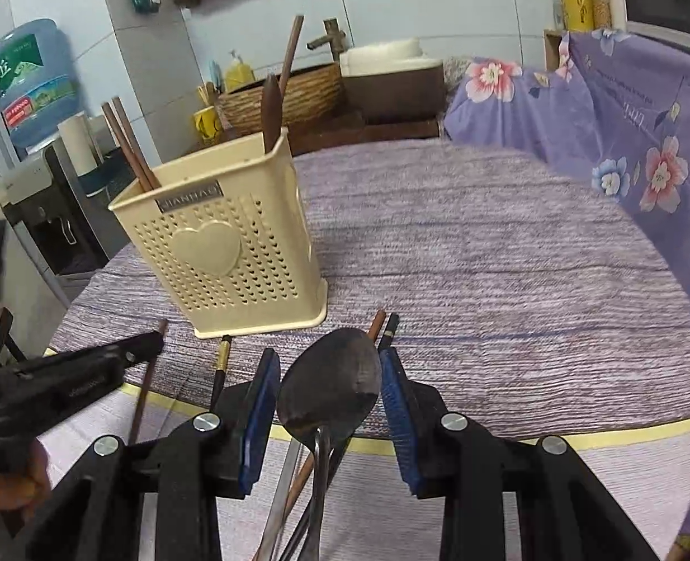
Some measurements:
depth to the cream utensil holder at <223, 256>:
24.5 cm
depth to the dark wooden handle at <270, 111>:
21.5 cm
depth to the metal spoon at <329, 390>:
11.6 cm
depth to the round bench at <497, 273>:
29.5 cm
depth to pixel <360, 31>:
93.6 cm
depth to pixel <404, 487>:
17.9 cm
